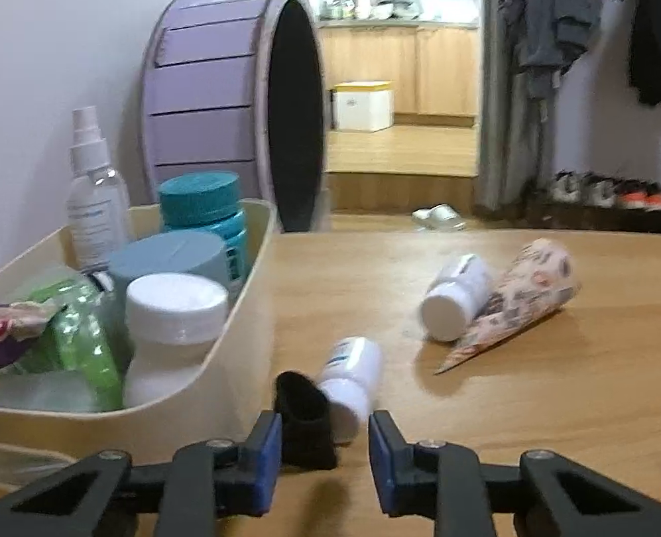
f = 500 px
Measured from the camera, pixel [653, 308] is 29.6 cm away.
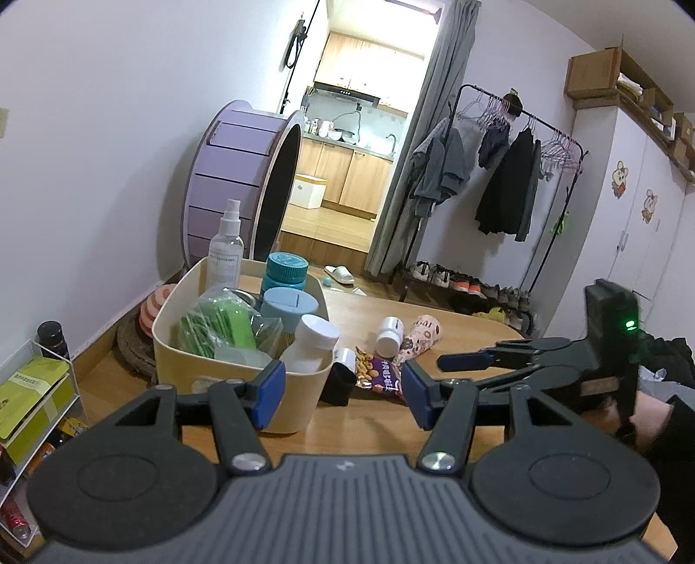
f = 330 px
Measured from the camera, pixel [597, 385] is 18.4 cm away.
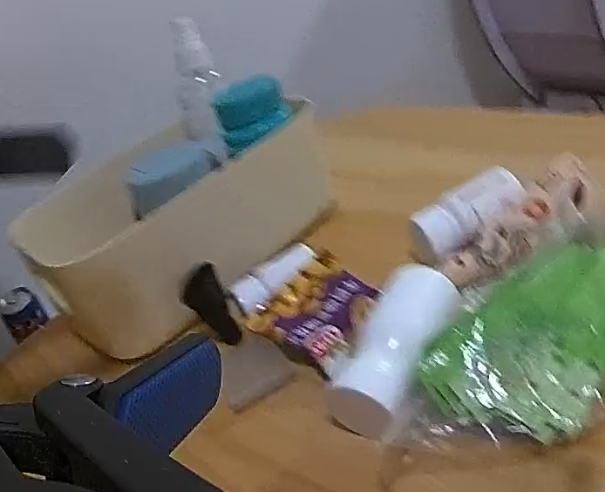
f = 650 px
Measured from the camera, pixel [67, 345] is 39.6 cm away.
